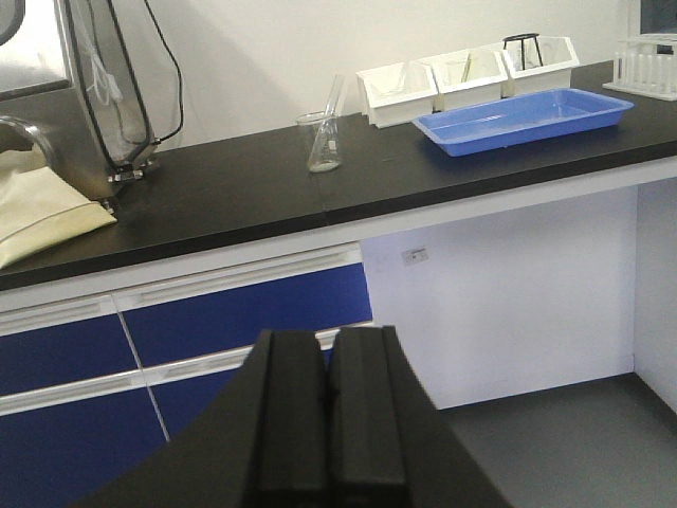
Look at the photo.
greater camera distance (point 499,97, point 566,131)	point 499,97
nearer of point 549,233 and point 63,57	point 63,57
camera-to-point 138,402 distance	864 millimeters
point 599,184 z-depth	776 millimeters
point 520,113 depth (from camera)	1060 millimeters
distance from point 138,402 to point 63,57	581 millimeters
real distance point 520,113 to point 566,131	211 millimeters
